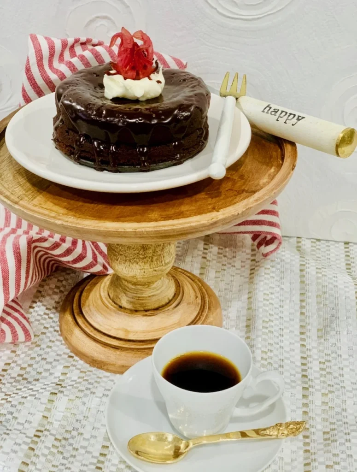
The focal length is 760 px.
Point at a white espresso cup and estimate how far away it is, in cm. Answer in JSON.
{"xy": [212, 403], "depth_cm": 47.4}
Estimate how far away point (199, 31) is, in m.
0.661
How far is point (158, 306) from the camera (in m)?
0.624
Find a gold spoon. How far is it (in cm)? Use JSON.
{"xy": [181, 446], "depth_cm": 48.9}
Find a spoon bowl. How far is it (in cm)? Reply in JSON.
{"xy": [158, 447], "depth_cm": 48.9}
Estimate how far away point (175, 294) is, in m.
0.641
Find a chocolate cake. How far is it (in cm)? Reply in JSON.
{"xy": [131, 122], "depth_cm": 50.8}
